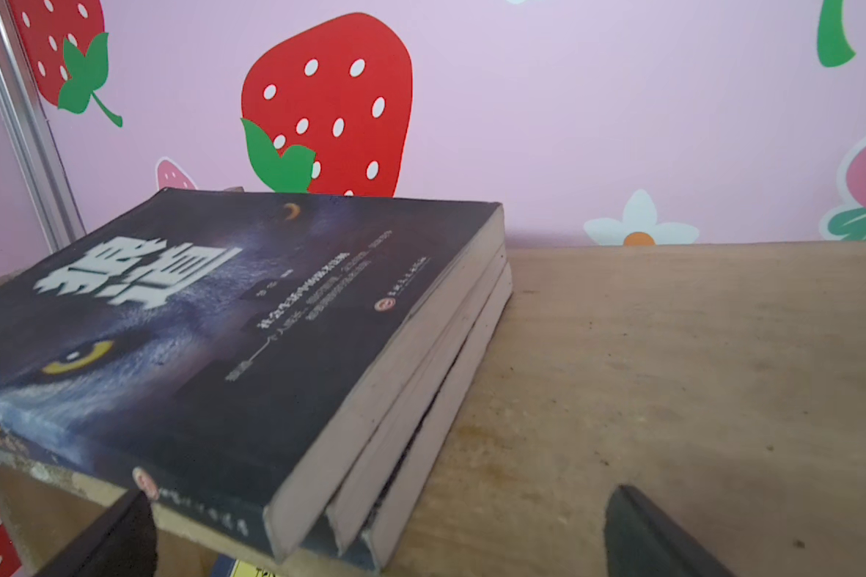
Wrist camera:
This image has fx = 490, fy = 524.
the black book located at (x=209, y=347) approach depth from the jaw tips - 2 inches.
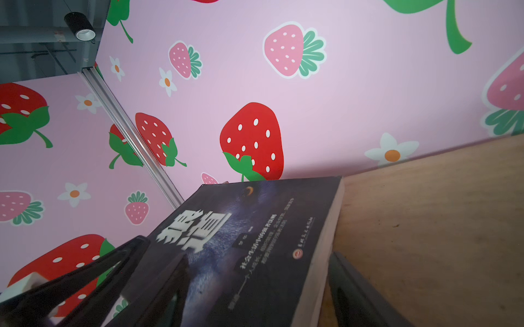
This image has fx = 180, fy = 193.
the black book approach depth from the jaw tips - 2 inches.
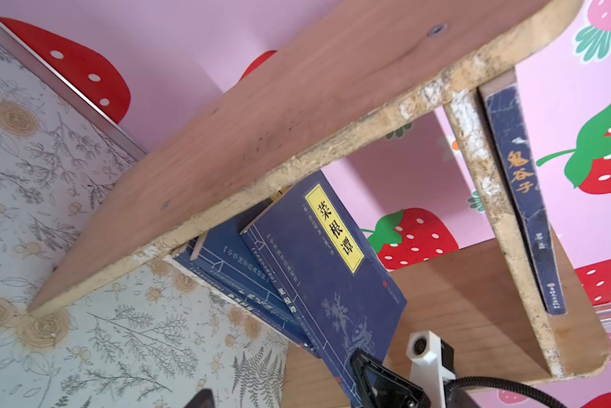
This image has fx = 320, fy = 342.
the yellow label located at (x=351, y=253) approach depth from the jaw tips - 9 inches.
